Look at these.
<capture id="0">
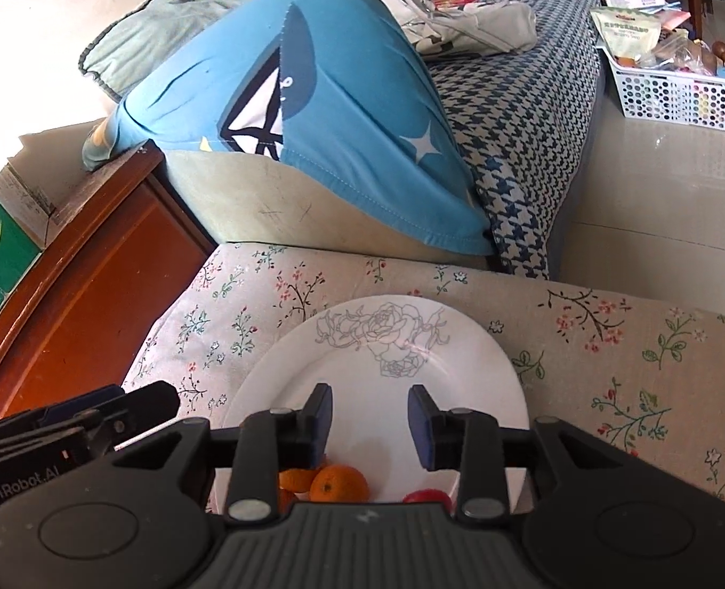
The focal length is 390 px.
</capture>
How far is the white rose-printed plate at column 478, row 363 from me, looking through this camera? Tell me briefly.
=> 21.3 centimetres, roughly.
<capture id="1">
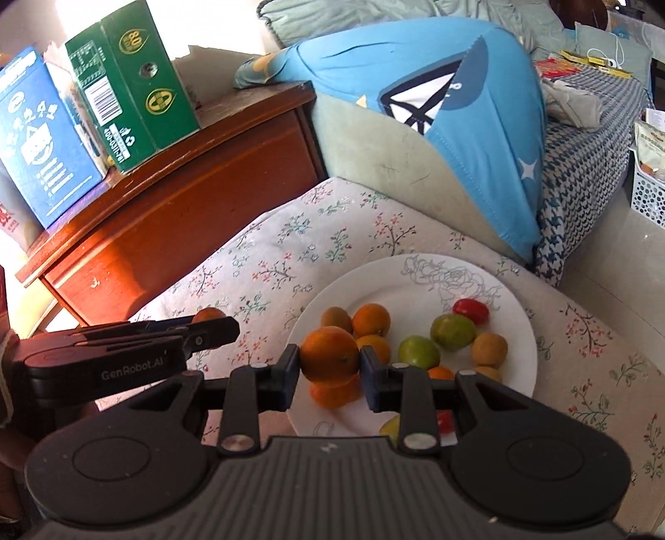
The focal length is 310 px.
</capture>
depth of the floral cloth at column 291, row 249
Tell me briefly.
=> It's about 37.3 centimetres away.
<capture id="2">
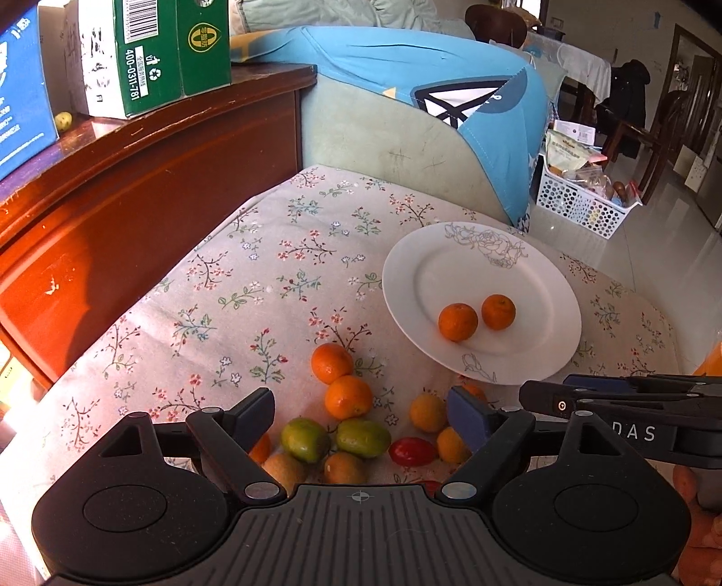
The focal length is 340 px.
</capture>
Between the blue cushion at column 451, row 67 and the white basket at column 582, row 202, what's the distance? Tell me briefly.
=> About 101.1 centimetres.
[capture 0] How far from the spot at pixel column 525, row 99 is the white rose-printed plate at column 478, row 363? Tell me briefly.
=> Approximately 34.4 centimetres.
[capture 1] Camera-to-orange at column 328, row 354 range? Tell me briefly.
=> About 12.3 centimetres.
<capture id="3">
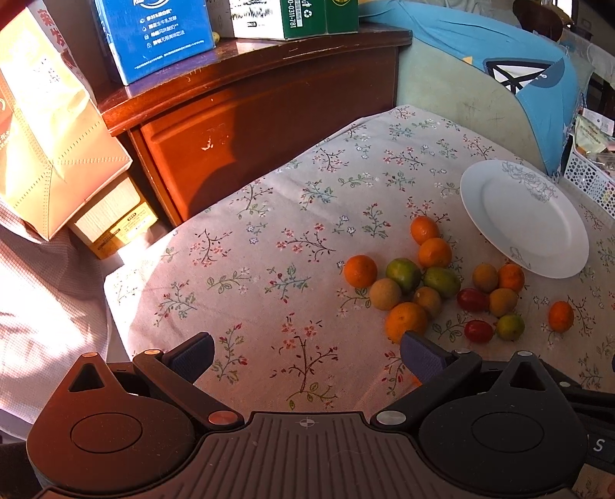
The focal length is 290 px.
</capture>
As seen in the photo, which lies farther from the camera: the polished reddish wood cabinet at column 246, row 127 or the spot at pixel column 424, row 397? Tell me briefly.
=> the polished reddish wood cabinet at column 246, row 127
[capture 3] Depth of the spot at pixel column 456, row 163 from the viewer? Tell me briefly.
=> 35.9 centimetres, roughly.
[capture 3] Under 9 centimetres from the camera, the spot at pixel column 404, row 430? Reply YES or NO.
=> YES
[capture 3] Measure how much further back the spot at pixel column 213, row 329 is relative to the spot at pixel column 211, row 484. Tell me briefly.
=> 20.4 centimetres.
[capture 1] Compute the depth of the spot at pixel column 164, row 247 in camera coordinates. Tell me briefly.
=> Roughly 38.5 centimetres from the viewpoint.
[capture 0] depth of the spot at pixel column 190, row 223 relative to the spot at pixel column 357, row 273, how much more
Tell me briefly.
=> Around 13.1 centimetres, I think.
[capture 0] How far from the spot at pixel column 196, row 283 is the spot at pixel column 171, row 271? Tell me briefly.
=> Around 3.6 centimetres, point to point.
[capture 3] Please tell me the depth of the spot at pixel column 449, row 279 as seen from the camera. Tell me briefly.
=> It's about 23.1 centimetres away.
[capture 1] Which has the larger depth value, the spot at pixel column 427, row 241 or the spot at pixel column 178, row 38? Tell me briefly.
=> The spot at pixel column 178, row 38 is further away.
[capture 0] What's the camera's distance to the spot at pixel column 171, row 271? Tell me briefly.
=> About 42.7 centimetres from the camera.
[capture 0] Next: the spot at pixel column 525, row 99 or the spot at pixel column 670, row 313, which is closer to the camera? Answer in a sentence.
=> The closer one is the spot at pixel column 670, row 313.
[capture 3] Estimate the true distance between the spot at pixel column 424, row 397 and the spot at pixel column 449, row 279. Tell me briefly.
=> Close to 18.9 centimetres.
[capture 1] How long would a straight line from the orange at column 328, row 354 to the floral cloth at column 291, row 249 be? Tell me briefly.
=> 26.2 centimetres
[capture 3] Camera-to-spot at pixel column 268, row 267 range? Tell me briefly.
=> About 28.1 centimetres.
